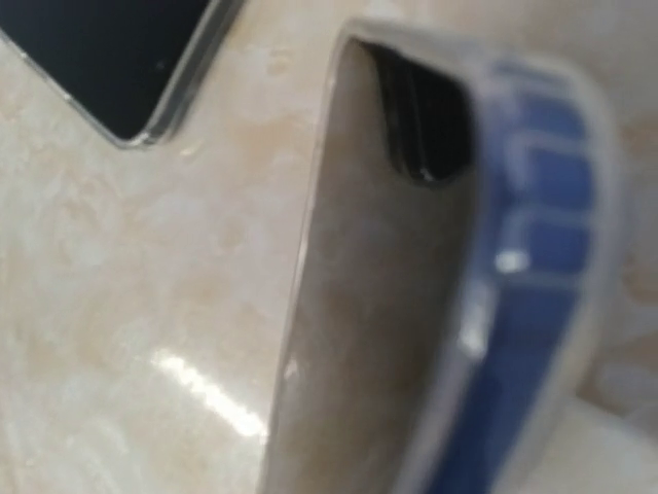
Tell me the distance from the viewpoint to the spot at <275, 137>. Use a full sentence.
Answer: The z-distance from the camera to the spot at <275, 137> is 0.146 m.
quick q: the spot at <628, 337> farther from cam than the spot at <285, 320>?
Answer: No
The spot at <630, 225> or the spot at <185, 40>, farther from camera? Use a full sentence.
Answer: Of the spot at <630, 225> and the spot at <185, 40>, the more distant from the viewpoint is the spot at <185, 40>.
please estimate depth for the spot at <561, 402>
Use a full sentence.
Answer: From the viewpoint of this photo, the spot at <561, 402> is 0.113 m away.
Need depth of the spot at <80, 434> from the camera. Use a full sentence.
Answer: The spot at <80, 434> lies at roughly 0.195 m from the camera.
Could you tell me how far apart the spot at <80, 434> and the spot at <628, 337> really are? Use a full sentence.
Answer: Between the spot at <80, 434> and the spot at <628, 337>, the distance is 0.197 m.
